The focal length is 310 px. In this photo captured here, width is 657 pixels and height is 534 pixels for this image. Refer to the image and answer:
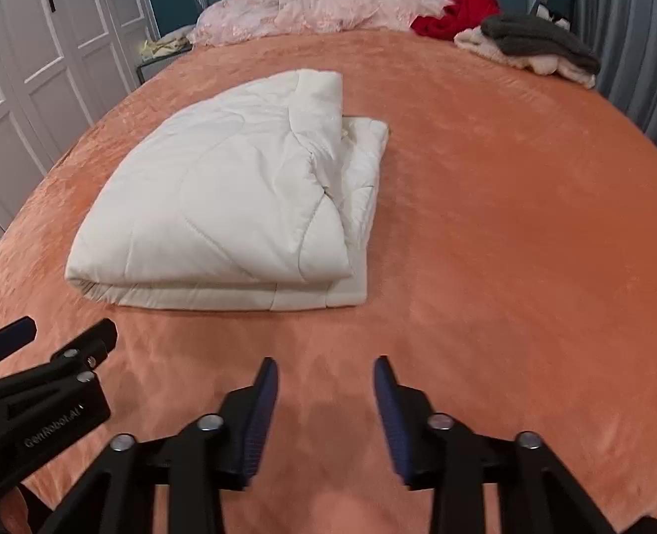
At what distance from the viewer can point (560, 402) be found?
0.16 m

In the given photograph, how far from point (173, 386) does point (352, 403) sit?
0.13 metres

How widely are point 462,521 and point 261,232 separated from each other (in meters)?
0.15

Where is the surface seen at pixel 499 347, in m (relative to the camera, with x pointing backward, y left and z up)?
(-0.196, -0.127, -0.058)

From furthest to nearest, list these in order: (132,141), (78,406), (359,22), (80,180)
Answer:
(359,22), (132,141), (80,180), (78,406)

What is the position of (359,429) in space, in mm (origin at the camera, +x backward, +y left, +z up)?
(-173, -20, -102)

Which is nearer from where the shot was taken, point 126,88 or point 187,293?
point 187,293

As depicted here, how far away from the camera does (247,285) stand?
0.21m

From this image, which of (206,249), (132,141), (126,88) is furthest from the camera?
(126,88)

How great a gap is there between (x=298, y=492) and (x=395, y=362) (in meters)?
0.11

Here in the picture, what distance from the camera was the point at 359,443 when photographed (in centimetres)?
16.8

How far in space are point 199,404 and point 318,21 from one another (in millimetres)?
1321

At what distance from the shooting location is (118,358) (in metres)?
0.21

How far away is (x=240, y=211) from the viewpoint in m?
0.17

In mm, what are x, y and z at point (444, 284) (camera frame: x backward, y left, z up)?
(-234, -94, -13)

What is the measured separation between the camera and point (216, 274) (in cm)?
18.0

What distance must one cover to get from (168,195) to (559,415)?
1.023 ft

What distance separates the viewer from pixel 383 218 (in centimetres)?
28.3

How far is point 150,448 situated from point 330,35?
1.24 m

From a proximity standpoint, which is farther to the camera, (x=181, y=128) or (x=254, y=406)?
(x=181, y=128)

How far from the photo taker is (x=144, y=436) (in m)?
0.17

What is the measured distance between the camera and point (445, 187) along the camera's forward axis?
307 millimetres

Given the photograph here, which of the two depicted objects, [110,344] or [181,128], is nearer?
[110,344]
